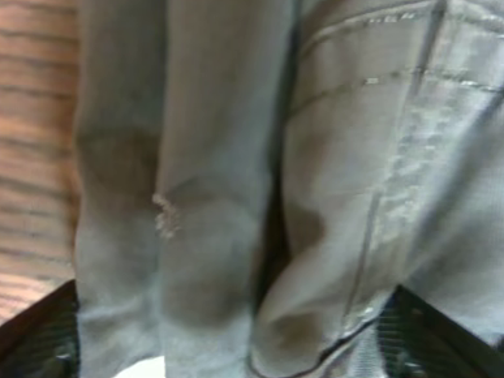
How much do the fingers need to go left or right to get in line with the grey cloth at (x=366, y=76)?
0.9 in to the right
